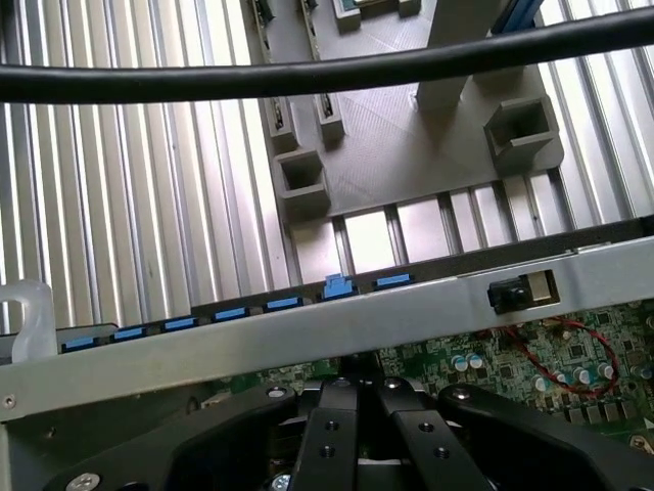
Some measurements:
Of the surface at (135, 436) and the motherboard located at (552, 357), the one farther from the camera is the motherboard located at (552, 357).
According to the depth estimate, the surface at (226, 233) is 311 millimeters from the camera.
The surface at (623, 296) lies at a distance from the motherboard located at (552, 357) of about 161 millimeters.
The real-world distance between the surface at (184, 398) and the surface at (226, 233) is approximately 122 millimeters.
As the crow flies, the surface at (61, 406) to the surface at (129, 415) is 76 millimeters.
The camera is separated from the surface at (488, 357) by 258 millimeters.
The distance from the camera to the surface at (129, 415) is 196 millimeters.
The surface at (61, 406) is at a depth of 128 millimeters.
